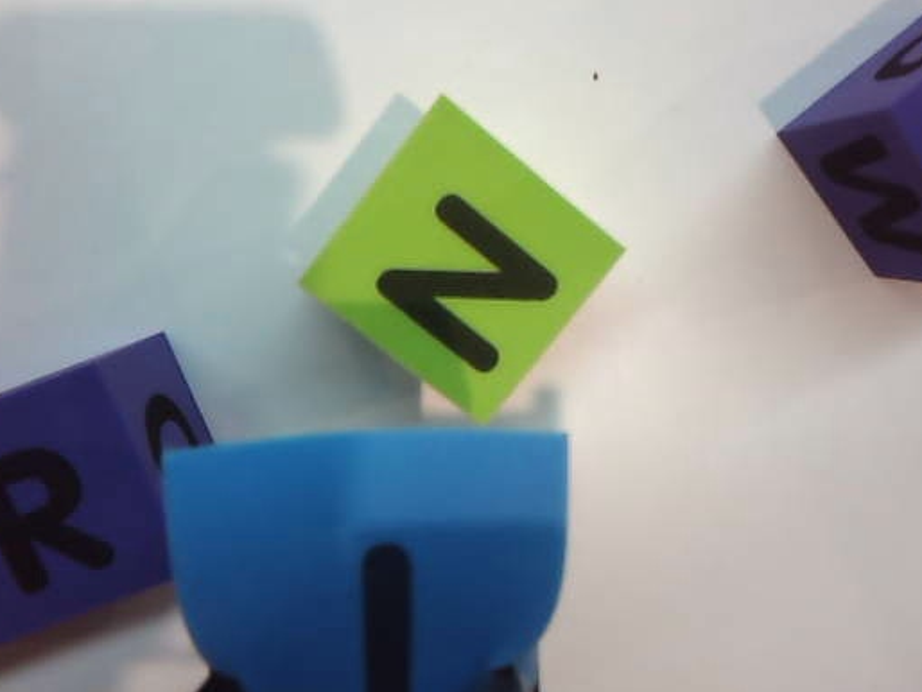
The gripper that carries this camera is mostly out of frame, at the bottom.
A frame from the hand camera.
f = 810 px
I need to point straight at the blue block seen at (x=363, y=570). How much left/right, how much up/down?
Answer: 0.1 cm left, 0.9 cm up
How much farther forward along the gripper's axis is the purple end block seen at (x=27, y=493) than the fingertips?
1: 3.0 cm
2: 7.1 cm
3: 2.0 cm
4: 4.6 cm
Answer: 2
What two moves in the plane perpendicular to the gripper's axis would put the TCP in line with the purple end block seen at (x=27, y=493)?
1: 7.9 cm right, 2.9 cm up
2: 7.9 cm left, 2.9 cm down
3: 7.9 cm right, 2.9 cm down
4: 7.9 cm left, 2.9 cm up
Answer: 2
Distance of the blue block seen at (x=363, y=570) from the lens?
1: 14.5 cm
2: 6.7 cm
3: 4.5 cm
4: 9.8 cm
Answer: 4
